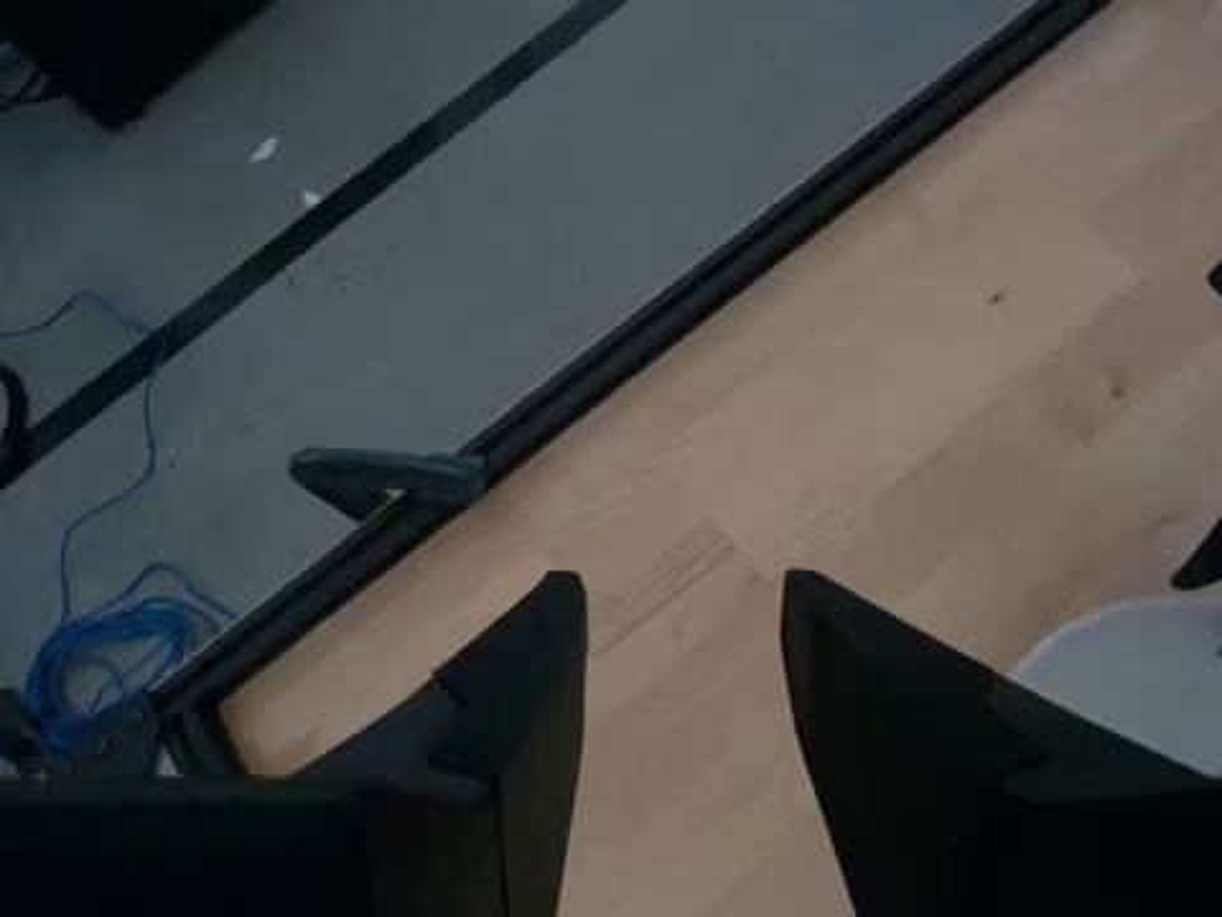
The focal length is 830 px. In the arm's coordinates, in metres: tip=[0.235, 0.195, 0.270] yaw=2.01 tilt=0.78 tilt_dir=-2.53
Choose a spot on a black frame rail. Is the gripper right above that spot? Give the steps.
Black frame rail: at (523, 431)
Where the gripper would land: (751, 765)
Gap right in the picture ≈ -0.101 m
Gap up in the picture ≈ 0.158 m
Picture right, in the arm's axes = (cos(yaw), sin(yaw)) = (cos(2.01), sin(2.01)) = (-0.425, 0.905)
Picture up, in the arm's axes = (-sin(yaw), cos(yaw)) = (-0.905, -0.425)
Move = gap right × picture right + gap up × picture up = -0.101 × (-0.425, 0.905) + 0.158 × (-0.905, -0.425) = (-0.100, -0.159) m
Target = tip + move = (0.235, 0.195) + (-0.100, -0.159) = (0.135, 0.036) m
Length of the move = √((-0.100)² + (-0.159)²) = 0.188 m
Lined up (within 0.02 m)? 0.188 ≥ 0.02, so no
